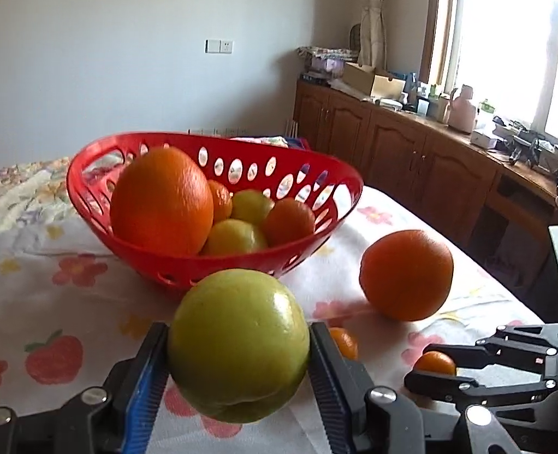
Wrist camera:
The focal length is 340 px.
Prompt: Give a pixel on the red basket, and its distance along the optical axis in centimeters. Return JSON.
Response: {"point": [135, 260], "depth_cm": 19.7}

Prompt: Does this frame include the green apple? Return JSON.
Response: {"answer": true}

